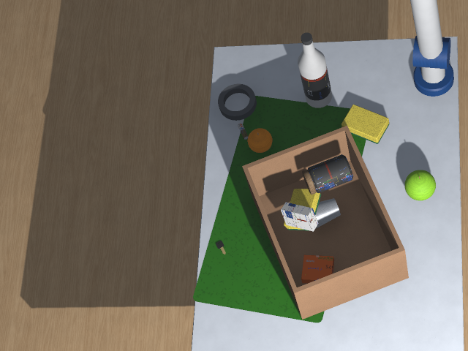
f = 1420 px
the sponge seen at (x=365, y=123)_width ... 0.08 metres
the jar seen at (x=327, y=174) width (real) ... 0.07 metres
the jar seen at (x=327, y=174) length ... 0.12 metres
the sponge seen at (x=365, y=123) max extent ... 0.12 metres
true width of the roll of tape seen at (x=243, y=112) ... 0.11 metres
